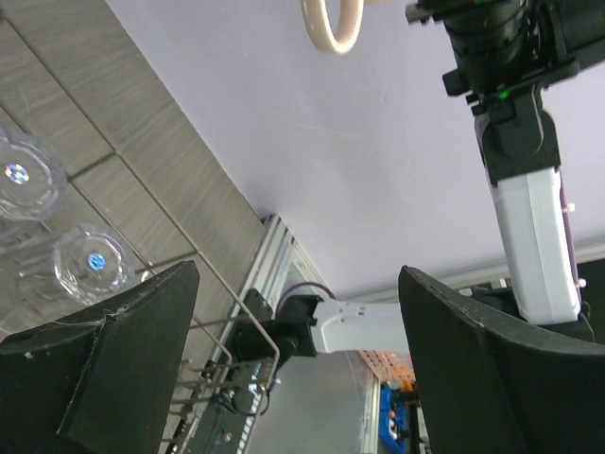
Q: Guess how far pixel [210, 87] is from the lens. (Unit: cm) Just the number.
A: 66.6
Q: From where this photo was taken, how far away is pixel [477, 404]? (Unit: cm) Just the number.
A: 8.4
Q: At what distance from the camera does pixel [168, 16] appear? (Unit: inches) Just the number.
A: 23.6
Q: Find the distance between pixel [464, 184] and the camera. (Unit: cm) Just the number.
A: 70.2
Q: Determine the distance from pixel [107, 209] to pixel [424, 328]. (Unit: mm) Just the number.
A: 445
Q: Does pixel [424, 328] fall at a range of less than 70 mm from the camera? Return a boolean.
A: False
